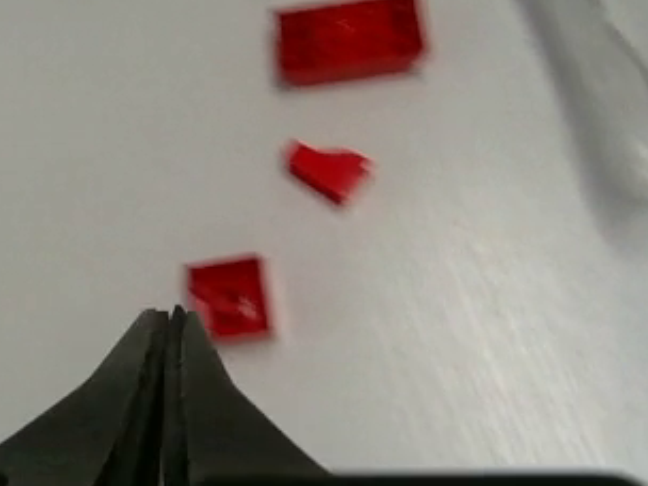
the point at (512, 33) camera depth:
14.8 inches.
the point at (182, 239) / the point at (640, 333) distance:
7.3 inches.
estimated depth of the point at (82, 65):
15.2 inches.
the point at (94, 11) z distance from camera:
15.5 inches.
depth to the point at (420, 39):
14.1 inches.
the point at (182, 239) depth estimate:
14.1 inches.
